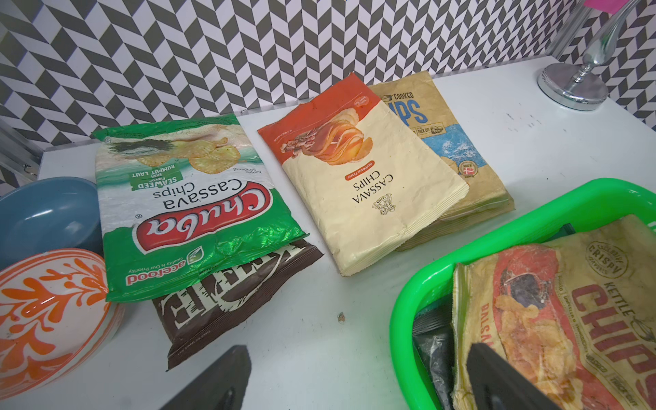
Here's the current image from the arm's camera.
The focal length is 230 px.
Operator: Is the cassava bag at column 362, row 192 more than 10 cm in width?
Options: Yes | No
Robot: Yes
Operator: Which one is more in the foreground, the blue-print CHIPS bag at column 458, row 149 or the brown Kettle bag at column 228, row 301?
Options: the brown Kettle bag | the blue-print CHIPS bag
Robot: the brown Kettle bag
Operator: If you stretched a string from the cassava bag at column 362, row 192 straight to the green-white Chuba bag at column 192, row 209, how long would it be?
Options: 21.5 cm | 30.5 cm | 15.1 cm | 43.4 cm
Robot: 21.5 cm
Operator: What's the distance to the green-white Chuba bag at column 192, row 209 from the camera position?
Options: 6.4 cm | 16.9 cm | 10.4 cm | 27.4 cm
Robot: 27.4 cm
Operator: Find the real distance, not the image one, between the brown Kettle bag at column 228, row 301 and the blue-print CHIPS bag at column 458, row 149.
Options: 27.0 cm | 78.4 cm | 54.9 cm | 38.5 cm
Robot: 38.5 cm
